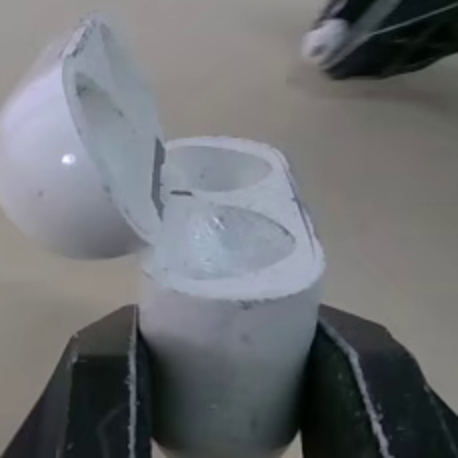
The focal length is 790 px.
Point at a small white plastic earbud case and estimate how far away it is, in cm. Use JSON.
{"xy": [89, 181], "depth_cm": 7.1}
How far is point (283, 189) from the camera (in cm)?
9.8
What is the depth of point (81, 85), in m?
0.078
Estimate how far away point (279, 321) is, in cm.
7.8
